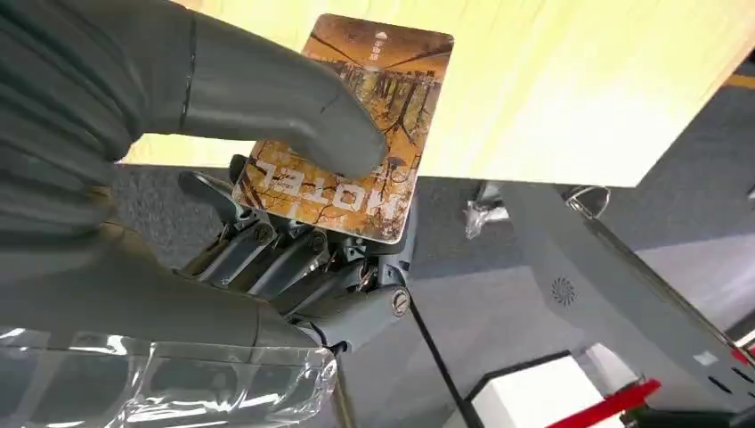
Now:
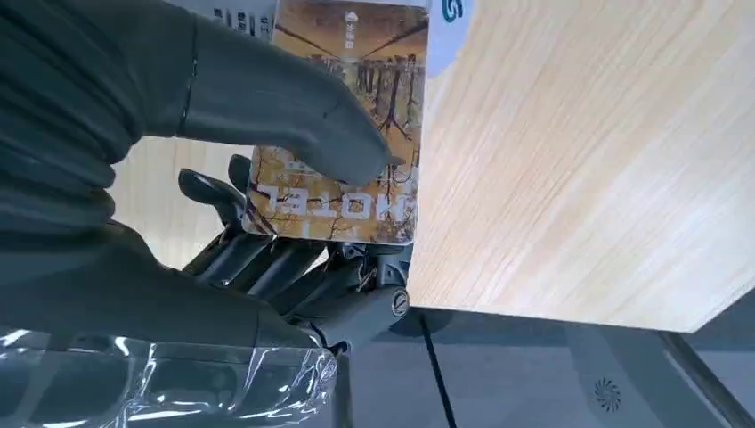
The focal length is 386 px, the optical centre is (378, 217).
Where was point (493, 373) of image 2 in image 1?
[460, 301]
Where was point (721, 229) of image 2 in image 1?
[658, 72]
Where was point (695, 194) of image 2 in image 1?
[638, 34]
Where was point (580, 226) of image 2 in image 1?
[546, 73]
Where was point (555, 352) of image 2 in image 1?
[512, 273]
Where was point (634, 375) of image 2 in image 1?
[584, 269]
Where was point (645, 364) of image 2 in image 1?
[593, 258]
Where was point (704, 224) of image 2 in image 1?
[645, 66]
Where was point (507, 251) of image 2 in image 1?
[486, 104]
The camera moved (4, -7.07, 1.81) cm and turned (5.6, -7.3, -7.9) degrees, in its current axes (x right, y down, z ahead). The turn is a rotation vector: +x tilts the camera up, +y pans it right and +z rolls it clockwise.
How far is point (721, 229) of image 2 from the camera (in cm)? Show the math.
Same point in image 1: (658, 72)
Lens distortion: small
Without the rotation = (658, 72) rotated by (-5.6, 7.3, 7.9) degrees = (748, 146)
Parallax in y = 146 - 229 = -83 px
Pixels from centre = 146 - 217 = -71 px
Depth = (focal length · move down - pixels from centre · move ahead) / parallax = (386 · (-7.07) - (-71) · 1.81) / (-83) = (-2729.02 - (-128.51)) / (-83) = -2600.51 / (-83) = 31.3 cm
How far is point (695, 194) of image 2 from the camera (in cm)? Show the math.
Same point in image 1: (638, 34)
Lens distortion: small
Without the rotation = (638, 34) rotated by (-5.6, 7.3, 7.9) degrees = (727, 105)
Parallax in y = 105 - 194 = -89 px
Pixels from centre = 105 - 217 = -112 px
Depth = (focal length · move down - pixels from centre · move ahead) / parallax = (386 · (-7.07) - (-112) · 1.81) / (-89) = (-2729.02 - (-202.72)) / (-89) = -2526.3 / (-89) = 28.4 cm
